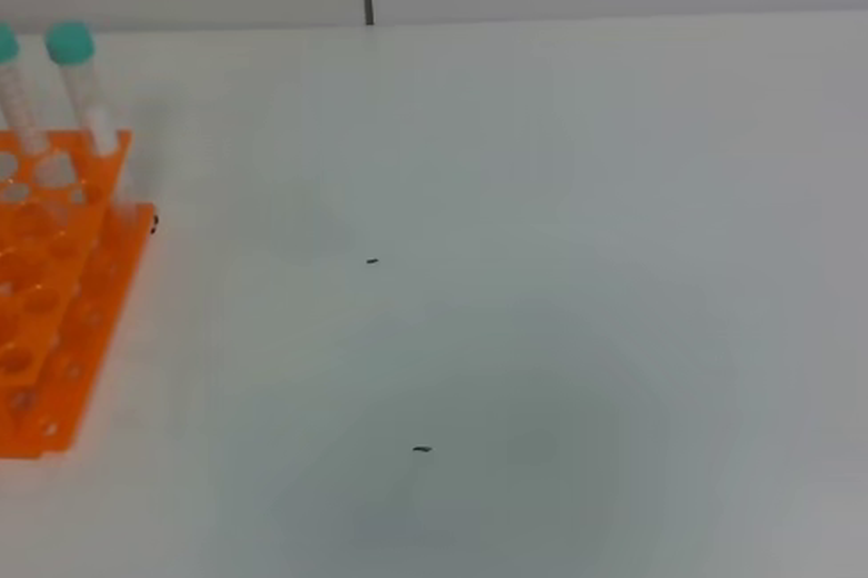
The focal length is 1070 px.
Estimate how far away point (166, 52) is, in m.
0.720
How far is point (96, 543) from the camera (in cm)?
45.5
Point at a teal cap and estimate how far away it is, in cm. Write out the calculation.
Pixel: (68, 40)
Endpoints: (45, 43), (93, 43)
Span in the image = 93 - 45 = 48 px
True span: about 2.2 cm
Depth = focal length * true span / span in the image = 1070 * 2.2 / 48 = 49.0 cm
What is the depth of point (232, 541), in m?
0.448
